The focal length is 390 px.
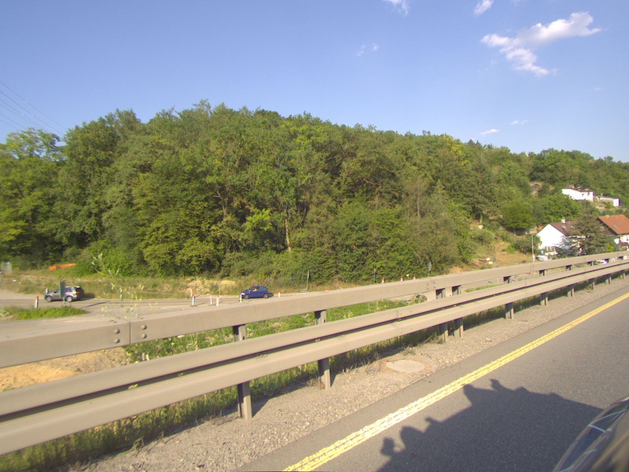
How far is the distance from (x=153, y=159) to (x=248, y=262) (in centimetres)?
2043

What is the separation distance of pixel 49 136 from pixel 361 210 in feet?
186

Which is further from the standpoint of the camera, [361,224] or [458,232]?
[458,232]

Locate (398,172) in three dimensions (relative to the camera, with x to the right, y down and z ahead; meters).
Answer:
(15.15, -11.11, 72.28)

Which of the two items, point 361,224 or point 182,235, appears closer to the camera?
point 182,235

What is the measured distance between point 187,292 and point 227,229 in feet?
33.6

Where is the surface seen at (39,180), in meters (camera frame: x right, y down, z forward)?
(-46.17, -8.90, 62.53)

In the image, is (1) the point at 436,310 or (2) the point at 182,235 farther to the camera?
(2) the point at 182,235

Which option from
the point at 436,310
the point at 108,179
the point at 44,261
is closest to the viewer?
the point at 436,310

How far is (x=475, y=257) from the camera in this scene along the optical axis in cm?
8054

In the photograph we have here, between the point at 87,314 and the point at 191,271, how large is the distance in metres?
19.1

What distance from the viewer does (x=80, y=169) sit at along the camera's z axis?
65.9 metres

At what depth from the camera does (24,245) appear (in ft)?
228

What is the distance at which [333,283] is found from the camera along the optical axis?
57430 mm

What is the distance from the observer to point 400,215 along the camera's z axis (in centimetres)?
6452

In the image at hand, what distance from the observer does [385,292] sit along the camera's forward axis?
53.3 m

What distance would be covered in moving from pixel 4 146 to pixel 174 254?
3718 centimetres

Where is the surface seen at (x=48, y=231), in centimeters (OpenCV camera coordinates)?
(-4555, -82, 6396)

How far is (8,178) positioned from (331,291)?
54994 millimetres

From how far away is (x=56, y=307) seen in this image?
40.0 metres

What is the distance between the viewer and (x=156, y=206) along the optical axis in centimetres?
5336

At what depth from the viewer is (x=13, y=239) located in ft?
225

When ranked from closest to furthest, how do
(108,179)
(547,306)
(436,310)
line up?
(547,306) < (436,310) < (108,179)
